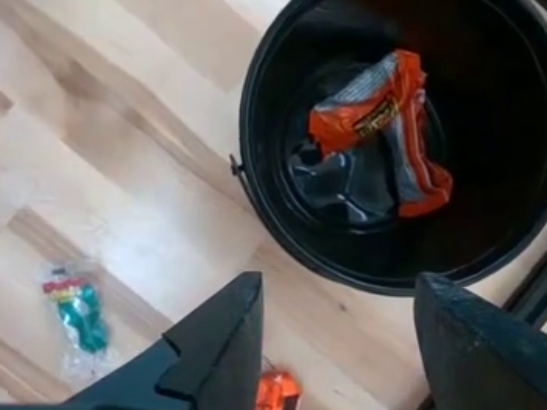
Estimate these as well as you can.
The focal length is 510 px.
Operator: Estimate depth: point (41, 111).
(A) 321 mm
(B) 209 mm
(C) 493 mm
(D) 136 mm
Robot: (A)
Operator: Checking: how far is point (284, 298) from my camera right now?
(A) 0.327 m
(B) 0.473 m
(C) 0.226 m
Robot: (A)
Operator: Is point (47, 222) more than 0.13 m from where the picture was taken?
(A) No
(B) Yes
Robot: (B)
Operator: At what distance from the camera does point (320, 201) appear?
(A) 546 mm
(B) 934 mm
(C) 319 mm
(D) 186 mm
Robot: (C)
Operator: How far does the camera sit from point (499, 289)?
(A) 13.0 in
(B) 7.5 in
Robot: (A)
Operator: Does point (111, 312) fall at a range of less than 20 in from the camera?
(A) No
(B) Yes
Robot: (B)
